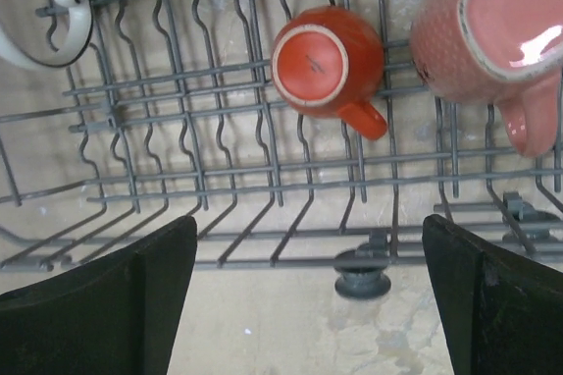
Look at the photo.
Q1. Between the orange mug at (328,54) and the dish rack at (110,108), which lies closer to the gripper fingers?
A1. The orange mug

Q2. To get my fingers lined up with the pink ceramic mug at (497,27), which way and how far do I move sideways?
A2. Right 67mm

Q3. 60mm forward along the gripper axis — would that still leave it short of the pink ceramic mug at (497,27)?
A3. No

